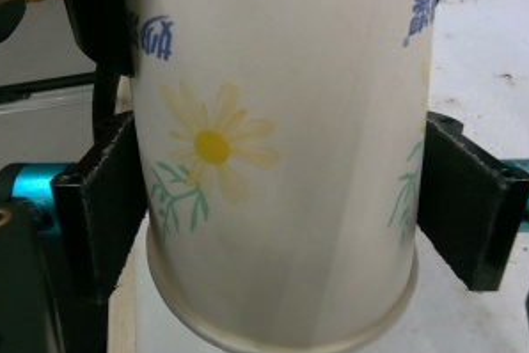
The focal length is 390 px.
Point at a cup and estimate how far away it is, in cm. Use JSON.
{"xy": [284, 77], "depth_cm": 6.4}
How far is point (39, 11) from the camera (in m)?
1.850
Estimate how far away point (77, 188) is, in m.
0.071
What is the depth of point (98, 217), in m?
0.076
